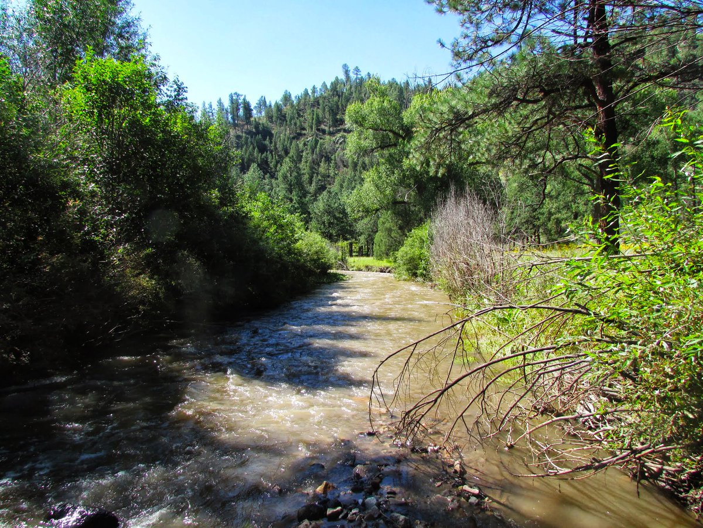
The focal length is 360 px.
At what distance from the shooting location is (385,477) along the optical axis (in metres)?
3.81

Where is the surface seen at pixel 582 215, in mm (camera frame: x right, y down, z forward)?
(20758, -4394, 32562)

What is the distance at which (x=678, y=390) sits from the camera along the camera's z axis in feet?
8.96

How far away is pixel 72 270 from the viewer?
749 cm

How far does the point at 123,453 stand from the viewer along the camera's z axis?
4.41 m

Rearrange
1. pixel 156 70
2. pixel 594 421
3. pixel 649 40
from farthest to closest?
pixel 156 70, pixel 649 40, pixel 594 421

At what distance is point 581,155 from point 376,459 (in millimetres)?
6859

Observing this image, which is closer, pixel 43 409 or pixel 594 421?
pixel 594 421

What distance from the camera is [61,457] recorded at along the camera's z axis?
432 centimetres

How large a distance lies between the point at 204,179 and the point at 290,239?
7710mm

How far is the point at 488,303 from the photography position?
13.7 ft

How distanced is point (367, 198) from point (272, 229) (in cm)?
1483

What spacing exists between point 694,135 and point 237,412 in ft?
20.9

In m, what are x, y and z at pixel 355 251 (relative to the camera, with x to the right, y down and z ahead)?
(0.64, -2.02, 60.88)

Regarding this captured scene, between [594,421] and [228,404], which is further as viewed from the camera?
[228,404]

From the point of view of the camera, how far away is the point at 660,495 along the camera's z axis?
3379 millimetres

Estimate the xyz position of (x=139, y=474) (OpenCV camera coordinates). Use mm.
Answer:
(-2333, 2307, 3982)

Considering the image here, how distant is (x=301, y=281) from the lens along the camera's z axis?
2133 cm

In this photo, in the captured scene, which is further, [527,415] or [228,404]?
[228,404]

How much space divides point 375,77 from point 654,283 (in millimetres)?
33830

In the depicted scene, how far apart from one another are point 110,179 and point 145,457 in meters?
8.89

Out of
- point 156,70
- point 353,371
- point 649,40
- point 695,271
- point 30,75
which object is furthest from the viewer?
point 30,75

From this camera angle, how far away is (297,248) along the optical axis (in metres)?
21.2
